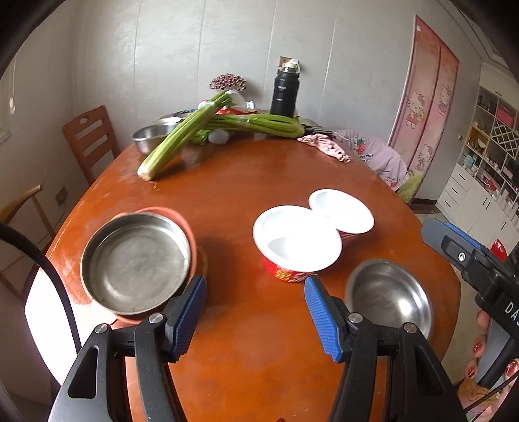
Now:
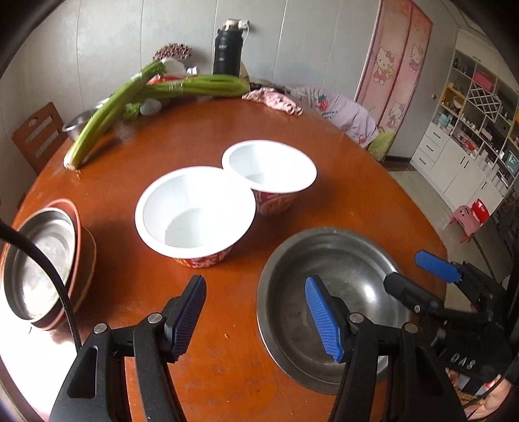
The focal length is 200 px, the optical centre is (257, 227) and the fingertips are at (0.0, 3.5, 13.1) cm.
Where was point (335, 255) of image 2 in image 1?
[383, 279]
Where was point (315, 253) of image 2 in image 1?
[370, 278]
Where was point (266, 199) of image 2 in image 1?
[341, 236]
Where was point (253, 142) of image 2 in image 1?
[326, 190]
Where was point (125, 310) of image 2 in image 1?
[230, 311]
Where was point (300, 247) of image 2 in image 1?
[363, 273]
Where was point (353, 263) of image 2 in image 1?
[394, 286]
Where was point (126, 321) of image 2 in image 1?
[230, 320]
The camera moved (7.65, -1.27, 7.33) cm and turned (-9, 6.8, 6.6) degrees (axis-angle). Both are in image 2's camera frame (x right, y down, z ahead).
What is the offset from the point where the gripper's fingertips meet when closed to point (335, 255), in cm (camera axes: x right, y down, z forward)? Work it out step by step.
Same point in image 1: (383, 279)
Lens distortion: too large to triangulate
Depth: about 18.3 cm
Right of the camera: about 7.6 cm
Down from the camera: about 2.7 cm
Offset = (right, down, depth) - fingertips = (7.6, 2.7, 18.3) - (0.0, 3.5, 13.1) = (7.6, -0.8, 5.2) cm
Between the fingers? no
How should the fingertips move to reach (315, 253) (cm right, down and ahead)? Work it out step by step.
Same point in image 1: (370, 278)
Lens distortion: too large to triangulate
Depth: about 17.8 cm
Right of the camera: about 5.4 cm
Down from the camera: about 2.4 cm
Offset = (right, down, depth) - fingertips = (5.4, 2.4, 17.8) - (0.0, 3.5, 13.1) = (5.4, -1.1, 4.7) cm
Between the fingers? no
